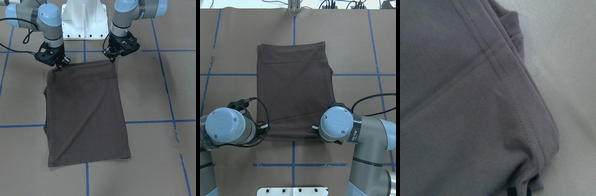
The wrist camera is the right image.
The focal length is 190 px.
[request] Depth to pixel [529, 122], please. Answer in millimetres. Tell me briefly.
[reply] Pixel [529, 122] appears at a camera distance of 151mm.
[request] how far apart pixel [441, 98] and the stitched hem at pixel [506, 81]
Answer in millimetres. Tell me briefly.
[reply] The stitched hem at pixel [506, 81] lies at a distance from pixel [441, 98] of about 56mm.
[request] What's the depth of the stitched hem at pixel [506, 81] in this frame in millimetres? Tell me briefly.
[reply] The stitched hem at pixel [506, 81] appears at a camera distance of 157mm.
